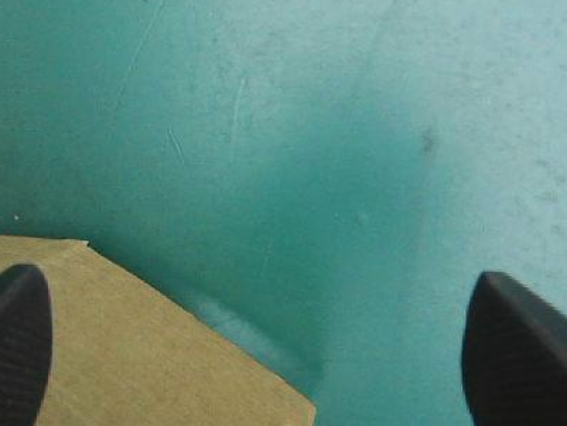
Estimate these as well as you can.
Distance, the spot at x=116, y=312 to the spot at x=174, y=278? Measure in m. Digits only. 0.041
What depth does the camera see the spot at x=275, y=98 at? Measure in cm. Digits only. 26.0
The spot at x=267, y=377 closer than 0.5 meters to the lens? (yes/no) yes
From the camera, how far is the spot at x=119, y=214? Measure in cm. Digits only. 27.4
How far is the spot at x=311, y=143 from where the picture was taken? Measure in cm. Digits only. 26.1
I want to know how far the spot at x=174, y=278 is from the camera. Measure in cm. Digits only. 27.5
